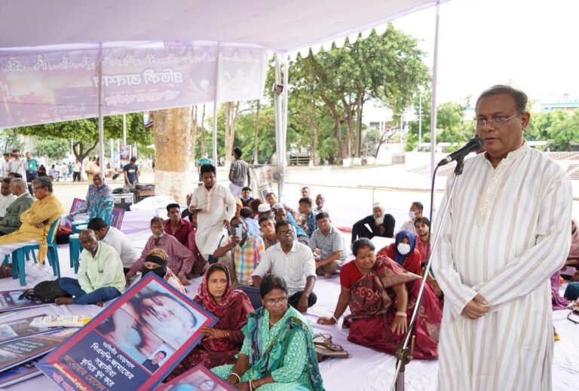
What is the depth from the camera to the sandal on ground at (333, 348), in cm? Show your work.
Edges: (316, 353), (349, 353)
Physical size across the line of sight: about 23.8 cm
Size in pixels = 349 - 316 = 33 px
Focal length: about 490 px
Distance from the camera = focal length * physical size / size in pixels = 490 * 23.8 / 33 = 353.4 cm
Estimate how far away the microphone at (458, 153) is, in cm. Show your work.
Edges: (439, 166), (481, 140)
Physical size across the line of sight: about 17.2 cm
Size in pixels = sqrt((481 - 439)^2 + (166 - 140)^2) = 49 px
Distance from the camera = focal length * physical size / size in pixels = 490 * 17.2 / 49 = 172.0 cm
